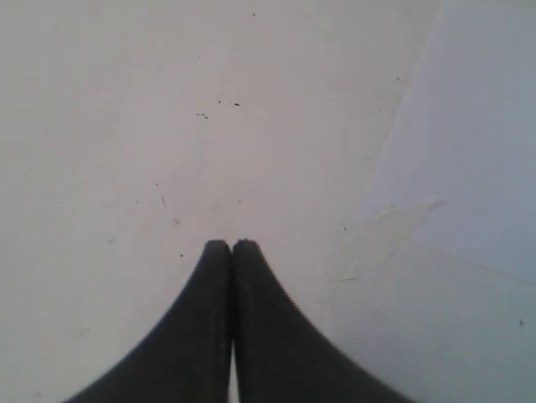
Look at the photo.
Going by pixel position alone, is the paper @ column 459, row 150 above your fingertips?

yes

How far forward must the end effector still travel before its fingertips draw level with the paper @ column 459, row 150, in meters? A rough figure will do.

0.16

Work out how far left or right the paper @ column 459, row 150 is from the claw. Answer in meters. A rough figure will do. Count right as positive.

0.13

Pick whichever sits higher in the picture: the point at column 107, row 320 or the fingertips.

the fingertips

